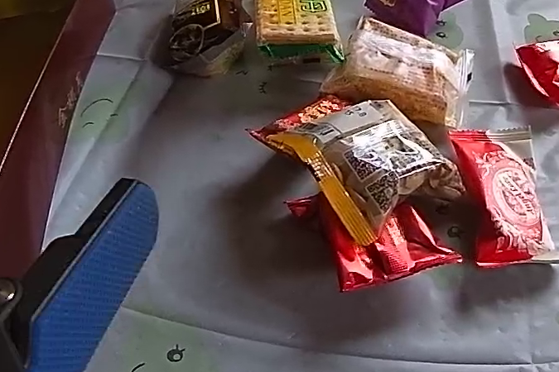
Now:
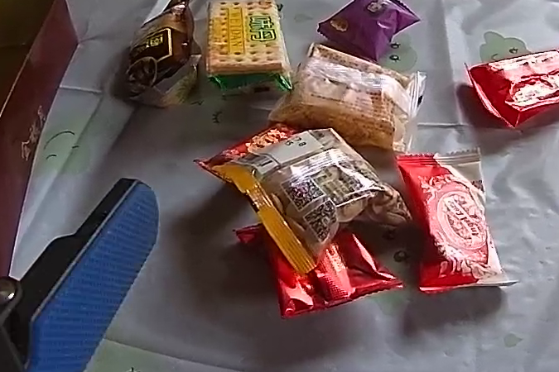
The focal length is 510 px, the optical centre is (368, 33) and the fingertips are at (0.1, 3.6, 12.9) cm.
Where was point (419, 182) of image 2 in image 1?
[473, 157]
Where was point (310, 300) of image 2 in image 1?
[369, 273]
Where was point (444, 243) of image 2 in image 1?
[500, 218]
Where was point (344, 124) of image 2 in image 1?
[397, 97]
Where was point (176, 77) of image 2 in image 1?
[225, 45]
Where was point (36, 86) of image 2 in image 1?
[73, 53]
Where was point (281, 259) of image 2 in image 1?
[340, 230]
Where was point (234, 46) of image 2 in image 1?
[285, 16]
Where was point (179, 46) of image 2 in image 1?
[227, 14]
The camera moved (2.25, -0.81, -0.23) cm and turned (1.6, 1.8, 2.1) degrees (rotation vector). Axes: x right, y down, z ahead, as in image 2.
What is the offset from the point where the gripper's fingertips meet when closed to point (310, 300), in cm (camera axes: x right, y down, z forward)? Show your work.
Match in image 1: (369, 273)
Lens distortion: too large to triangulate
Depth: about 18.9 cm
Right of the camera: about -2.4 cm
Down from the camera: about 11.0 cm
Offset = (right, down, depth) - fingertips = (-2.4, 11.0, 18.9) - (0.1, 3.6, 12.9) = (-2.5, 7.4, 6.0) cm
Is that point where the fingertips would close? no
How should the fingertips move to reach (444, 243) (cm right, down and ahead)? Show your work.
Match in image 1: (500, 218)
Lens distortion: too large to triangulate
Depth: about 22.4 cm
Right of the camera: about 3.6 cm
Down from the camera: about 9.9 cm
Offset = (right, down, depth) - fingertips = (3.6, 9.9, 22.4) - (0.1, 3.6, 12.9) = (3.5, 6.3, 9.5) cm
Is that point where the fingertips would close? no
